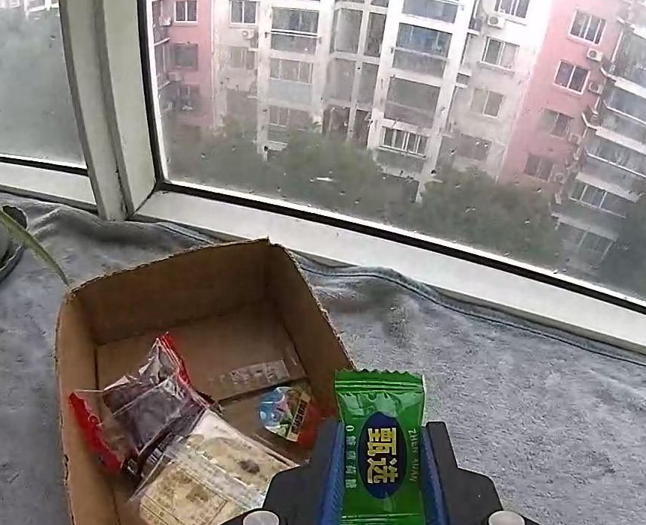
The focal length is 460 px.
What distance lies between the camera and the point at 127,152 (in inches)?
15.88

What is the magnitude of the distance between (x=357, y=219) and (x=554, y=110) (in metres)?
0.198

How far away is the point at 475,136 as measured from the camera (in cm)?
33.6

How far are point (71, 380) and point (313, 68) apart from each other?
0.283 meters

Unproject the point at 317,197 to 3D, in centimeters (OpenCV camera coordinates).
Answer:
(-0.5, -5.9, 41.9)

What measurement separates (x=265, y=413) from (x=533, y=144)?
27.4cm

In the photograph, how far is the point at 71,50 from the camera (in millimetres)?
311

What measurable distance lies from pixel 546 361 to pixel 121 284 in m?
0.338

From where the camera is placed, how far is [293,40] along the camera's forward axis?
1.090 ft

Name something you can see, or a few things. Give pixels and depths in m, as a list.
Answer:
- glossy green candy wrapper (380,451): 0.114 m
- flat rectangular beige cake pack (200,481): 0.222 m
- small colourful round sweet (283,409): 0.280 m

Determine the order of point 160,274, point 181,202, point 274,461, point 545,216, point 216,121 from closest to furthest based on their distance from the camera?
point 274,461 < point 160,274 < point 545,216 < point 216,121 < point 181,202

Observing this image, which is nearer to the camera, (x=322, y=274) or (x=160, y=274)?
(x=160, y=274)

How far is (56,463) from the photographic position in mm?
260

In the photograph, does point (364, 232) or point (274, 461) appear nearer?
point (274, 461)

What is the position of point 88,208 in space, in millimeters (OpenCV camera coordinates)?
(-254, -64, 455)

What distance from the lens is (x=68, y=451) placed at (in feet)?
0.691

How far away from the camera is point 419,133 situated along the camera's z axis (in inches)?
13.82

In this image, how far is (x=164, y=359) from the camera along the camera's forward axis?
0.270 meters
